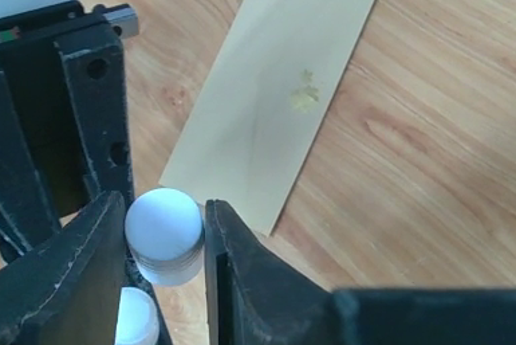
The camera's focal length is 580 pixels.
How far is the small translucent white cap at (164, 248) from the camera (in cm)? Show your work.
Actual span: about 2.5 cm
Endpoints: (164, 188), (164, 285)
Apparent span = 285 - 188 = 97 px
Distance from the camera = focal length * actual span / apparent span = 580 * 2.5 / 97 = 14.9 cm
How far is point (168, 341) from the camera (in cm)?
21.2
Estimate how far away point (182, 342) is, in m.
0.42
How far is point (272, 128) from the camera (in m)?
0.43
